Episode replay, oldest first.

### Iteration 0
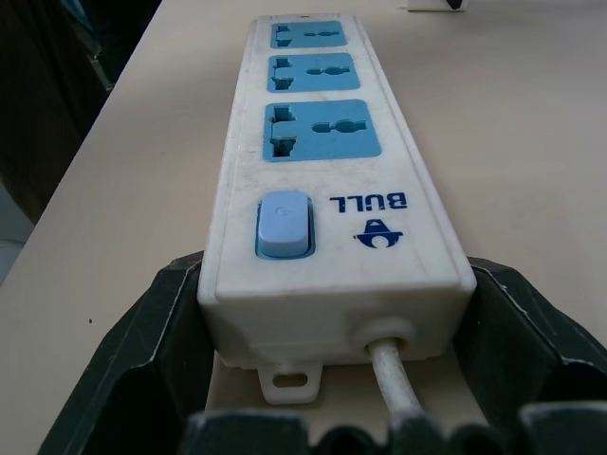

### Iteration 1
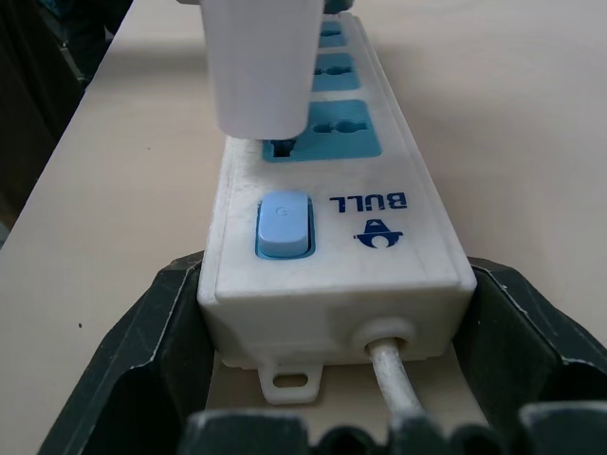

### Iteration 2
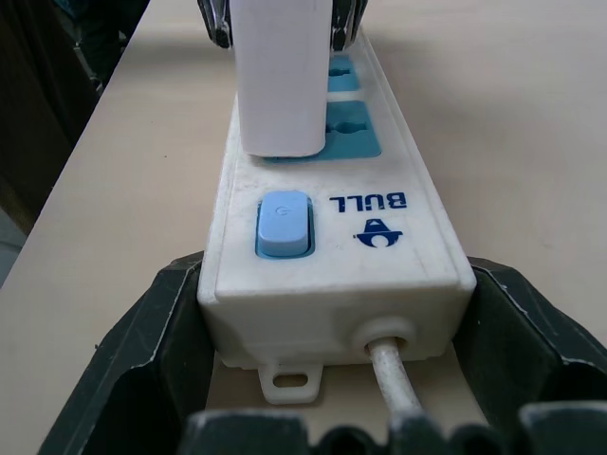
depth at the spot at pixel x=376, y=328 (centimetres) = 7.6
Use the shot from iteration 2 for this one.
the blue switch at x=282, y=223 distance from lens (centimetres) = 7.9
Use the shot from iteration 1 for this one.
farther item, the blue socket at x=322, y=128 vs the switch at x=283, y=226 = blue socket
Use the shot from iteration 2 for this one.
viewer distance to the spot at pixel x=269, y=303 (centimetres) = 7.2
